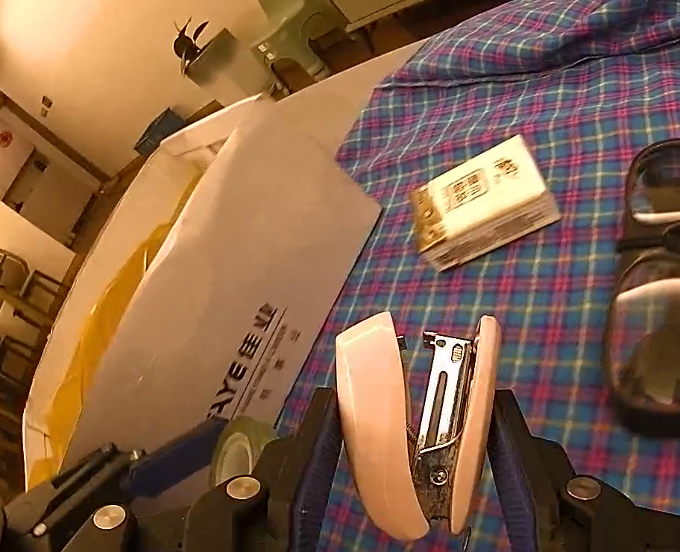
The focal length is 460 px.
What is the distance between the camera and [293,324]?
275mm

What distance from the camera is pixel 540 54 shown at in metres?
0.256

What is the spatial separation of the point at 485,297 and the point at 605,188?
0.085m

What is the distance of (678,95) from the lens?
189 millimetres

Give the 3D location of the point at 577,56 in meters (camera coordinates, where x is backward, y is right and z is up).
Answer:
(-0.254, 0.154, 0.150)

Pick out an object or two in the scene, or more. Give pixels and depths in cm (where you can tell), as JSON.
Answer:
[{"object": "tape", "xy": [241, 445], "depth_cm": 15.8}, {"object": "tissues", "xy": [488, 202], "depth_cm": 21.9}, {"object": "pink stapler", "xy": [405, 427]}, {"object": "goggles", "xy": [669, 299], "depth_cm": 13.7}, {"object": "box", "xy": [263, 255], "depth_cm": 25.8}]

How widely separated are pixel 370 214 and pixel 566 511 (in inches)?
10.19

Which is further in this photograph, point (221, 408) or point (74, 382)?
point (74, 382)

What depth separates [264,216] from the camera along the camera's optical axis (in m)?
0.257

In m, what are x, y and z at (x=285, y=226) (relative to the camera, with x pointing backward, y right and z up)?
(-0.266, -0.032, 0.028)

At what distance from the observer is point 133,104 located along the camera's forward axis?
329.2 cm

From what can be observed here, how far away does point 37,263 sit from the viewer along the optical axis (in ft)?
12.365

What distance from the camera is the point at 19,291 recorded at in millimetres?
3284

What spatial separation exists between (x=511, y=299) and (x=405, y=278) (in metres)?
0.073

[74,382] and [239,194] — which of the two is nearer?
[239,194]

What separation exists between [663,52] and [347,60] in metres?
1.796

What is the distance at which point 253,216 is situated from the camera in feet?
0.827

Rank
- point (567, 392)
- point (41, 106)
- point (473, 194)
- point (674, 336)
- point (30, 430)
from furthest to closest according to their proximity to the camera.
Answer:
point (41, 106) > point (30, 430) > point (473, 194) > point (567, 392) > point (674, 336)
